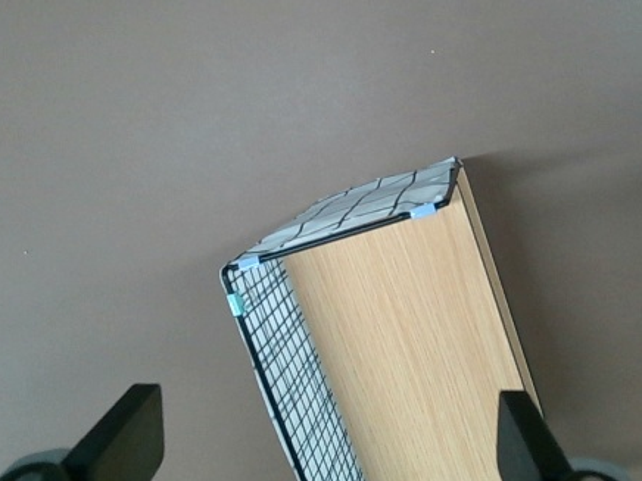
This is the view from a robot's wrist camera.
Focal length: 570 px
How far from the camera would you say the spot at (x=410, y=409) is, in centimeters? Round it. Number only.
50
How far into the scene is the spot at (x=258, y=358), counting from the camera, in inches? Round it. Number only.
17
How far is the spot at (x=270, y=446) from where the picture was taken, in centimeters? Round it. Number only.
69
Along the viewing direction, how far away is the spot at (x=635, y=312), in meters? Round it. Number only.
0.55
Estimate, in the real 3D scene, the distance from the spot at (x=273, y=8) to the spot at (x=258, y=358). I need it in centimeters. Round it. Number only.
36
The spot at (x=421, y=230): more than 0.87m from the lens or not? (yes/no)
No.
